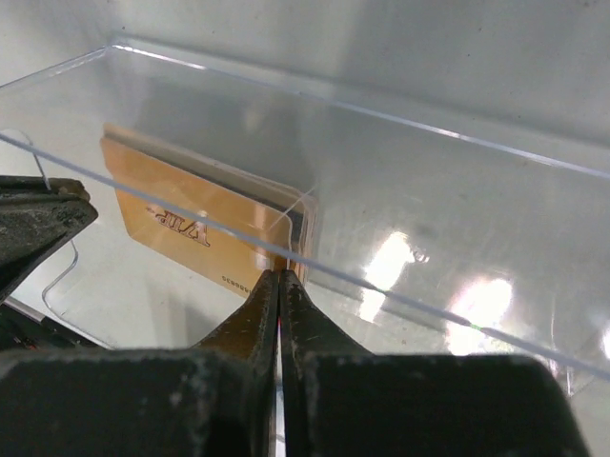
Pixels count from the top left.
Query: Estimate the camera's range to the spot at x=266, y=349. Give it in inches. No need to be exact.
Result: 3 inches.
Query: Estimate the camera's range to the spot at x=258, y=84. Give it in inches. No need to be exact.
Result: 5 inches.
Query: Estimate the camera's range to the spot at x=595, y=222. Give it in inches. No need to be exact.
Result: 4 inches.
Query: Estimate the camera's range to the spot at x=474, y=78. Give it in inches. No need to be exact.
Result: 4 inches.
